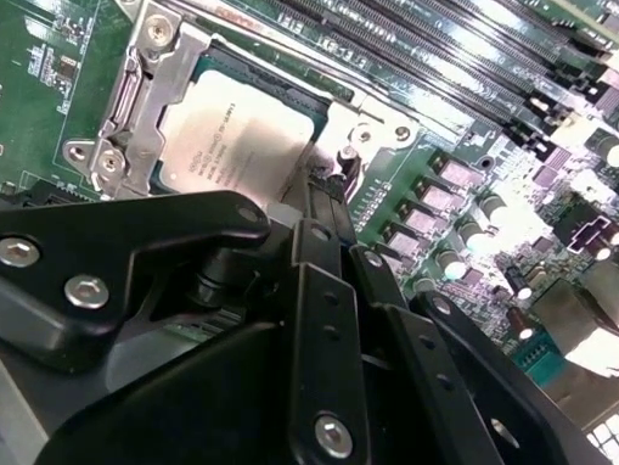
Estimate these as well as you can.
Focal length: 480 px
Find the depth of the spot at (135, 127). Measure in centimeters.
14.9

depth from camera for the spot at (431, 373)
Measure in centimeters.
8.5

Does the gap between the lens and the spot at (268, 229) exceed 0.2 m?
no

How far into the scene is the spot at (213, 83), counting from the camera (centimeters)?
14.1

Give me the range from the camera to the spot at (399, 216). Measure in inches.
6.9

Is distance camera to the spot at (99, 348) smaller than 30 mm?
no

